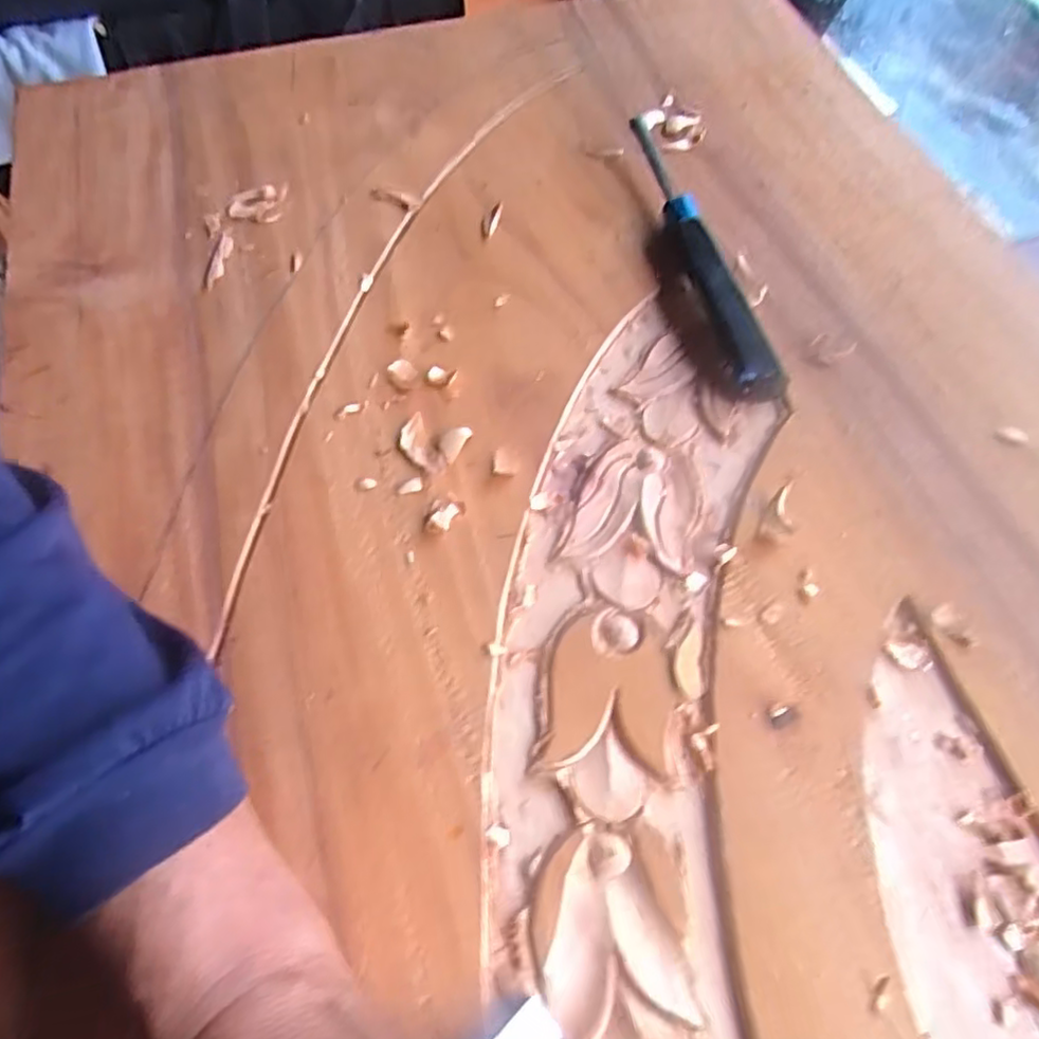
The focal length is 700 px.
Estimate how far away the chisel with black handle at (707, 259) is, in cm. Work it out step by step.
Edges: (634, 115), (768, 398)
Real size ≈ 18.9 cm
Size in pixels = √((768 - 634)² + (398 - 115)²) = 313 px
Depth = focal length × real size / size in pixels = 700 × 18.9 / 313 = 42.3 cm
